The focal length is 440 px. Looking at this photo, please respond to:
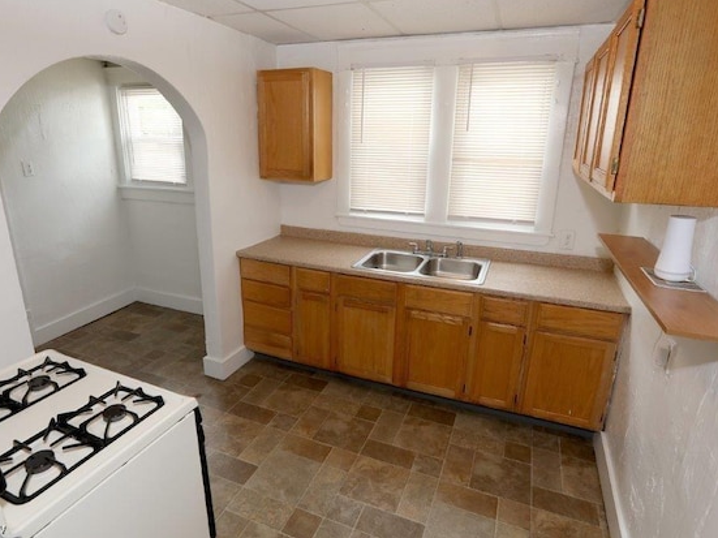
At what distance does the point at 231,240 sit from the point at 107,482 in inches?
83.8

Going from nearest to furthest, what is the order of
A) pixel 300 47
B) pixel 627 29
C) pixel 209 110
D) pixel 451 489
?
pixel 627 29 < pixel 451 489 < pixel 209 110 < pixel 300 47

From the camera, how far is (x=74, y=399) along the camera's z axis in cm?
143

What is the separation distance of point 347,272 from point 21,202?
2.61 meters

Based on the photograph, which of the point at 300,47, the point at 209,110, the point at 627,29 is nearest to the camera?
the point at 627,29

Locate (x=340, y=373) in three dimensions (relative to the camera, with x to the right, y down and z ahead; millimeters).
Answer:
(-134, 752, 3189)

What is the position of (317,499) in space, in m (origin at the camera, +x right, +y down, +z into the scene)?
(-0.21, 1.13, 2.17)

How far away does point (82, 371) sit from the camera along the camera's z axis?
1589 mm

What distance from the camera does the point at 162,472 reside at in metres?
1.33

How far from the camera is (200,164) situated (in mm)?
2815

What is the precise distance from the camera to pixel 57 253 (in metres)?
3.65

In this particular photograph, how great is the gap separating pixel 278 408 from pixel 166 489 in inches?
60.5

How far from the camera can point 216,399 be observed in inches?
116

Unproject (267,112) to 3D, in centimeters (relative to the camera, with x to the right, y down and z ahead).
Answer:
(-65, -112, 313)

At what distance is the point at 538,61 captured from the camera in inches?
106

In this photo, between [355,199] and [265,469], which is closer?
[265,469]

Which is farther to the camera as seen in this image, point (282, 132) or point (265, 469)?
point (282, 132)

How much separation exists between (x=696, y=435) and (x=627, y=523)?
0.78m

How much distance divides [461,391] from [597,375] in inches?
30.2

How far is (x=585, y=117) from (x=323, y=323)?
6.52 feet

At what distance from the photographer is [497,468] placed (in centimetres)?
241

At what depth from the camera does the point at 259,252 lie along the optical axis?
10.5 feet

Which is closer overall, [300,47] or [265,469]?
[265,469]
